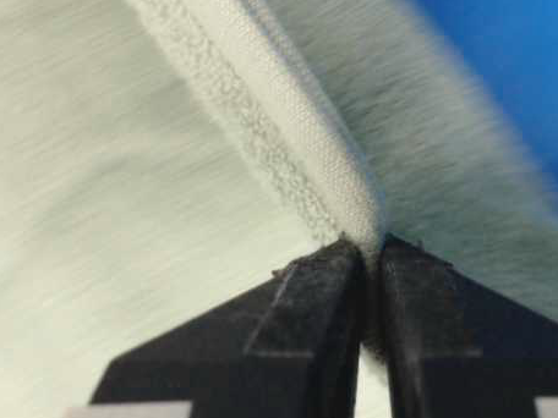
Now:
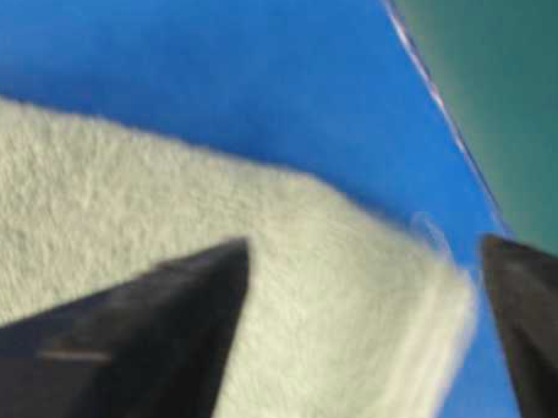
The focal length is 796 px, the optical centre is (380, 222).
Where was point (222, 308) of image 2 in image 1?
on the gripper
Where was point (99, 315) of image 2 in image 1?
on the gripper
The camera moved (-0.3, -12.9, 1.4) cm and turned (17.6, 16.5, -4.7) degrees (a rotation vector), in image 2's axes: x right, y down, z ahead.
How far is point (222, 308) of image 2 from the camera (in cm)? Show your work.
Same point in image 1: it moves with the camera, so can't triangulate
Estimated depth ≈ 11.9 cm
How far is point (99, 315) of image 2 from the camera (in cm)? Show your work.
Same point in image 1: it moves with the camera, so can't triangulate
Estimated depth ≈ 10.4 cm
